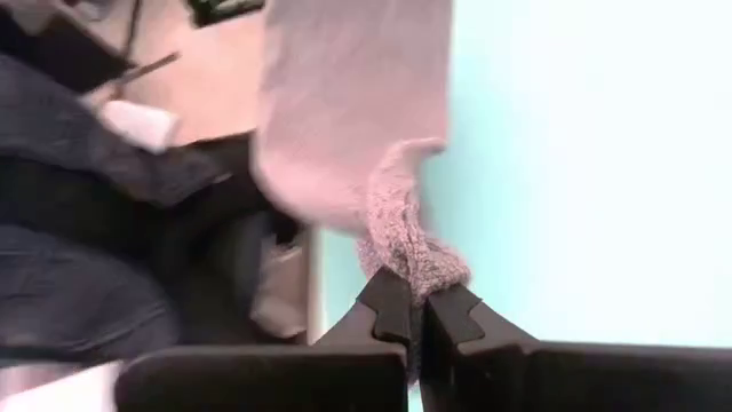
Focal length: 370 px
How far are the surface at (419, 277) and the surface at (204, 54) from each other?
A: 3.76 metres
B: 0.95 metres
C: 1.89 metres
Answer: C
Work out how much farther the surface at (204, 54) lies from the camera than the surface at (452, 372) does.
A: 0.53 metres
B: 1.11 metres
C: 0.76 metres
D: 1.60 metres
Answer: D
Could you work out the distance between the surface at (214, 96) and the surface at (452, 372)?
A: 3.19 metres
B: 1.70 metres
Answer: B
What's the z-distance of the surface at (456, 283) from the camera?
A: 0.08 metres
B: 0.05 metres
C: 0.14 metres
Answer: A
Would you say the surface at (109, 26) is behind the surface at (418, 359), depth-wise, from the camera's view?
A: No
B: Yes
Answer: B
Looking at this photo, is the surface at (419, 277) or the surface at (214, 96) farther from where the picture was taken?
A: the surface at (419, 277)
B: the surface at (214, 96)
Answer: B
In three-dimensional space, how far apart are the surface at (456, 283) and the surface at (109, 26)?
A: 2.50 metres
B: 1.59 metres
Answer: A
